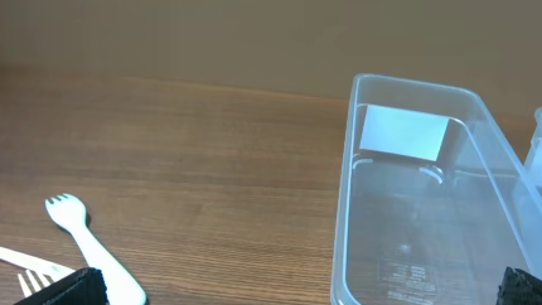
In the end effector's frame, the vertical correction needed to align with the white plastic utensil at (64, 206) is 13.1cm down.
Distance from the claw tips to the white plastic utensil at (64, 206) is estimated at 32.9cm.
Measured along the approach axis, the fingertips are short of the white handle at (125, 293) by 13.6cm.
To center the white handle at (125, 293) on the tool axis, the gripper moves 12.4cm to the left and 14.5cm down.
